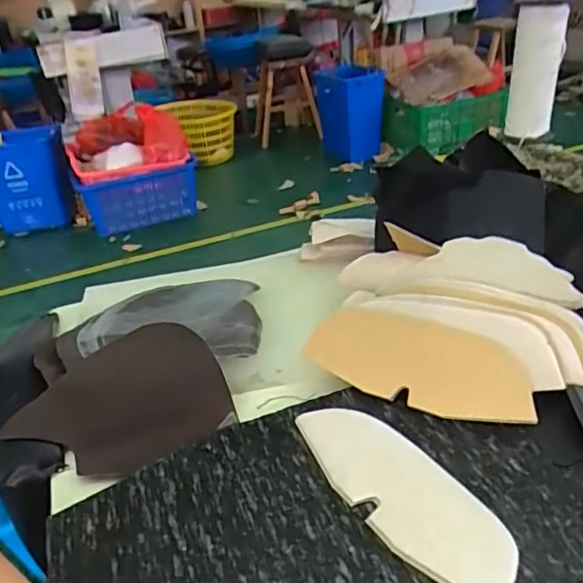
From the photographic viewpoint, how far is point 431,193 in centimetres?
54.9

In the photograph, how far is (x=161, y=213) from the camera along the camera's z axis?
2.844 metres

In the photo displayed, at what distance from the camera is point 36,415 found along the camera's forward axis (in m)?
0.421

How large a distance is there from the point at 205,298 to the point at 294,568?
281 mm

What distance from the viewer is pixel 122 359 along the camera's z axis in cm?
46.8

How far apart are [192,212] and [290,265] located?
2.300 metres

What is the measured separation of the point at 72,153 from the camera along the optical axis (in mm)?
2649

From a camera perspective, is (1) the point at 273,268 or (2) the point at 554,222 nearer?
(2) the point at 554,222

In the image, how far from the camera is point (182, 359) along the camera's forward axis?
460 mm

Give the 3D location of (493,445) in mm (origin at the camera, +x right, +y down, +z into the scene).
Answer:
(132, 101, 375)

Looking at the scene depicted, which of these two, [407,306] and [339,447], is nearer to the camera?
[339,447]

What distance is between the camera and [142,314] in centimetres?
51.3

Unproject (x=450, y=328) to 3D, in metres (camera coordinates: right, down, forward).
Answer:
(0.115, 0.027, 0.416)

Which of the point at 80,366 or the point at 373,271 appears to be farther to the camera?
the point at 373,271

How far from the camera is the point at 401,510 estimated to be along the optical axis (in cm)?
33.0

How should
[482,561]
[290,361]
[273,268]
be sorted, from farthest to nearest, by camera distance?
[273,268]
[290,361]
[482,561]

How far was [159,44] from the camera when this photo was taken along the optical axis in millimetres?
2543

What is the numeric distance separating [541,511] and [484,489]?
3.2cm

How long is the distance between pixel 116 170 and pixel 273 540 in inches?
100.87

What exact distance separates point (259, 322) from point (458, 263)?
179mm

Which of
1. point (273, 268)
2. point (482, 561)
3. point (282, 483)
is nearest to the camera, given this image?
point (482, 561)

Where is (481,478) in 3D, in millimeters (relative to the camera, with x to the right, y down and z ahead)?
(117, 116, 352)

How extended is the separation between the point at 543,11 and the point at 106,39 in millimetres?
2471
